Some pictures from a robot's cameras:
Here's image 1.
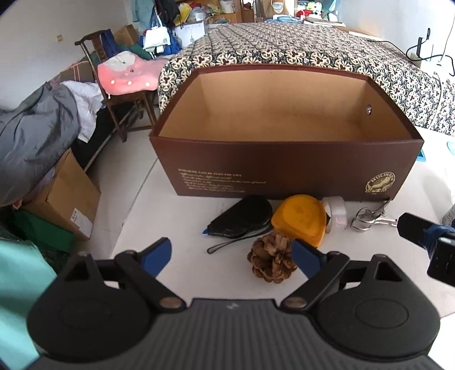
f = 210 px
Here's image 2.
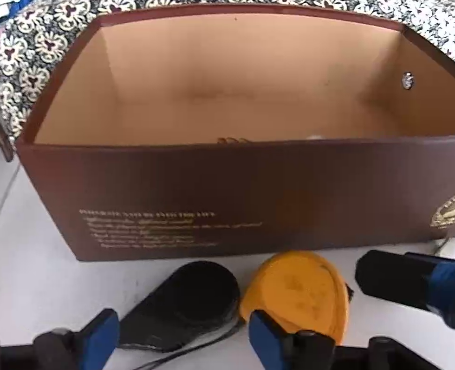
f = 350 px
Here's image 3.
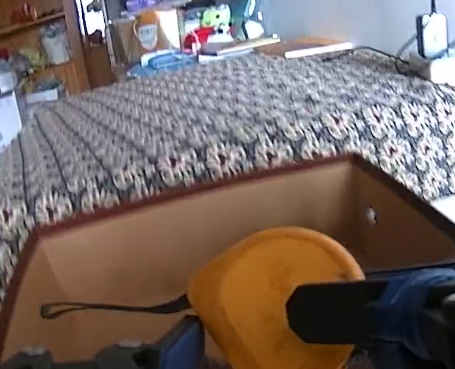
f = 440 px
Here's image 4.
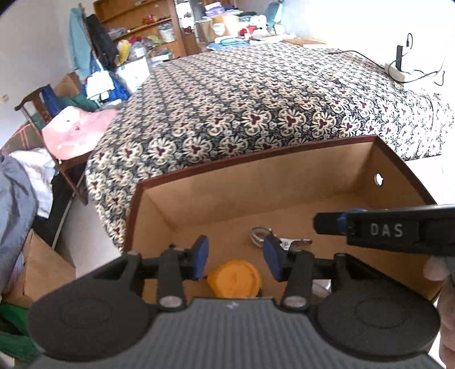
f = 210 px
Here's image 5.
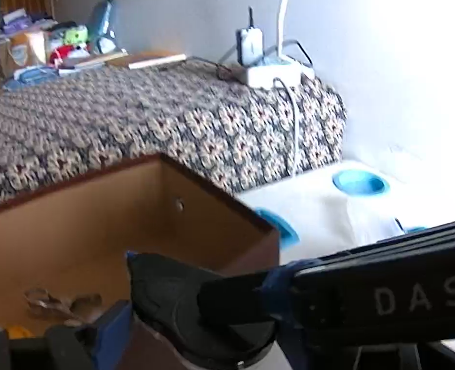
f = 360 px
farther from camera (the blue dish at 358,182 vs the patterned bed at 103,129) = The blue dish
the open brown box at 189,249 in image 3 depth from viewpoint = 41.3 cm
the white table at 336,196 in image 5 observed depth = 52.0 cm
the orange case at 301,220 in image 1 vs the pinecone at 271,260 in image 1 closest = The pinecone
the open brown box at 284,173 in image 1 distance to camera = 21.6 cm
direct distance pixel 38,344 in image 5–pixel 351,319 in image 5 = 8.0 cm
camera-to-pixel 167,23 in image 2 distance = 29.5 cm
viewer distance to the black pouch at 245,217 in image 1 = 24.4 cm
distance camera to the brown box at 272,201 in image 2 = 17.2 cm
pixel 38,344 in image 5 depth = 8.1 cm
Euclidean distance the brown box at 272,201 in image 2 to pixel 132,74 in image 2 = 22.1 cm
